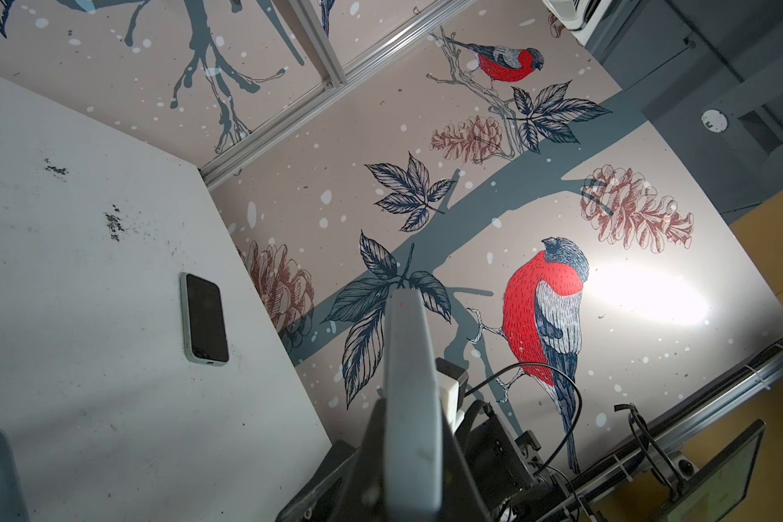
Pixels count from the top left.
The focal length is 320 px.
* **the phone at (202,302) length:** 0.15 m
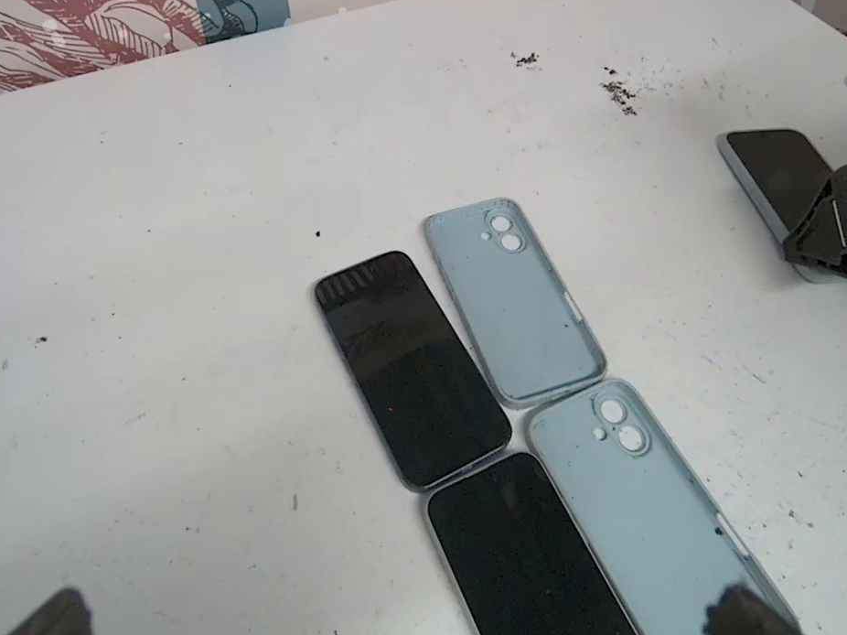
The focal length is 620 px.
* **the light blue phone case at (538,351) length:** 0.15 m
